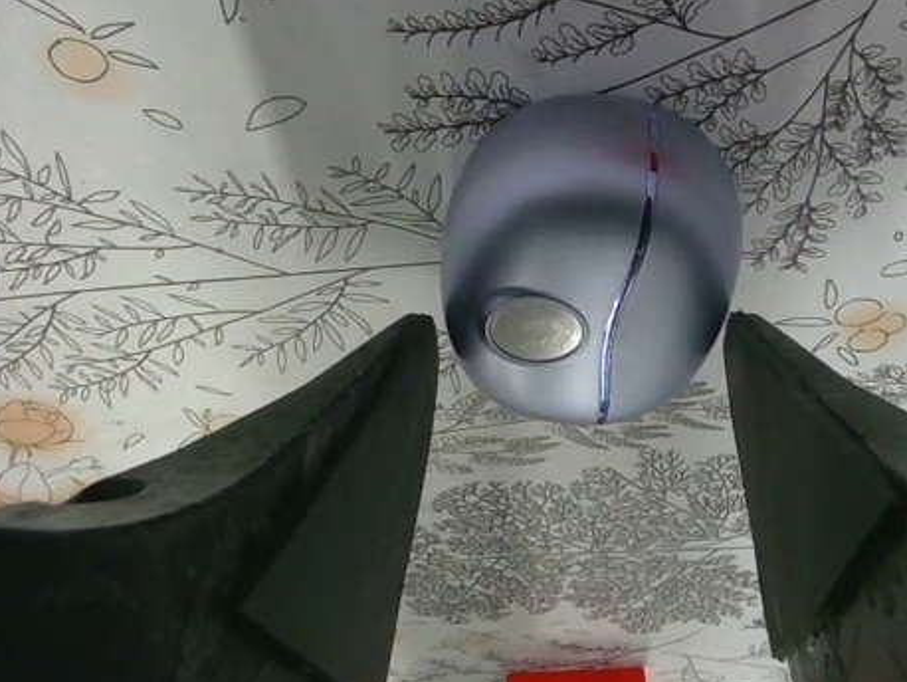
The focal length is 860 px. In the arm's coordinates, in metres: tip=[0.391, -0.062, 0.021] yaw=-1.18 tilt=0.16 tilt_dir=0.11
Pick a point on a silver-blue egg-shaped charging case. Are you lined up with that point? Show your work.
Silver-blue egg-shaped charging case: pixel (585, 260)
Going straight down, the gripper lands at: (579, 331)
Offset right in the picture ≈ 0.001 m
Offset up in the picture ≈ 0.023 m
Picture right, in the arm's axes = (cos(yaw), sin(yaw)) = (cos(-1.18), sin(-1.18)) = (0.381, -0.925)
Picture up, in the arm's axes = (-sin(yaw), cos(yaw)) = (0.925, 0.381)
Move = offset right × picture right + offset up × picture up = 0.001 × (0.381, -0.925) + 0.023 × (0.925, 0.381) = (0.022, 0.008) m
New position = tip + move = (0.391, -0.062) + (0.022, 0.008) = (0.413, -0.054) m
Distance to move = √(0.022² + 0.008²) = 0.023 m
Lined up (within 0.02 m)? 0.023 ≥ 0.02, so no
